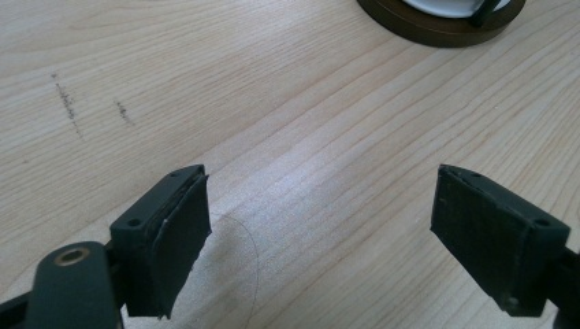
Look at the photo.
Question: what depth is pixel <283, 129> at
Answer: In this image, the depth of pixel <283, 129> is roughly 14.3 cm.

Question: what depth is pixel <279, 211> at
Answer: In this image, the depth of pixel <279, 211> is roughly 12.8 cm.

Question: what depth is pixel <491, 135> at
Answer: In this image, the depth of pixel <491, 135> is roughly 14.9 cm.

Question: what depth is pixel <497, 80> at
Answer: In this image, the depth of pixel <497, 80> is roughly 16.3 cm.

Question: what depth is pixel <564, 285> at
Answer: In this image, the depth of pixel <564, 285> is roughly 6.2 cm.

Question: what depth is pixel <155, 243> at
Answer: In this image, the depth of pixel <155, 243> is roughly 6.4 cm.

